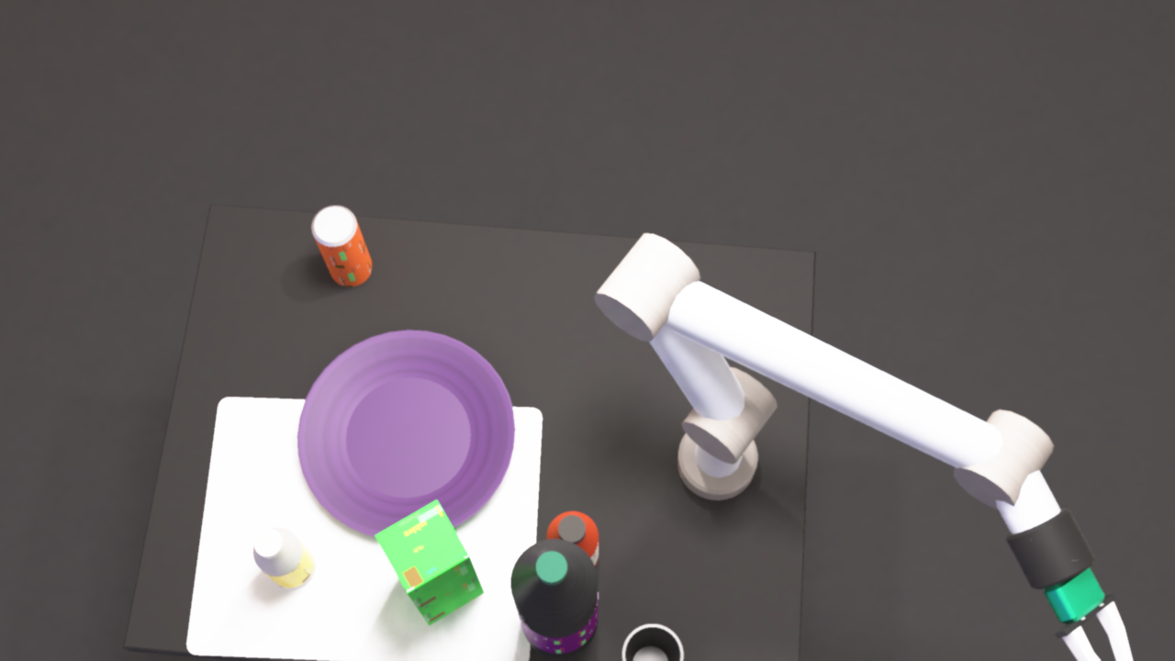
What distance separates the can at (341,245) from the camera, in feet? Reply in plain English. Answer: Looks like 5.6ft.
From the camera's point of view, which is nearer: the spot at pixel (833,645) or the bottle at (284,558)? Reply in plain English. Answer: The bottle at (284,558), it seems.
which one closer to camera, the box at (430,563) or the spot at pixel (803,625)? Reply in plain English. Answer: I'd say the box at (430,563).
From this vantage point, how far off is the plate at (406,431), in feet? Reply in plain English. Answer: 5.8ft.
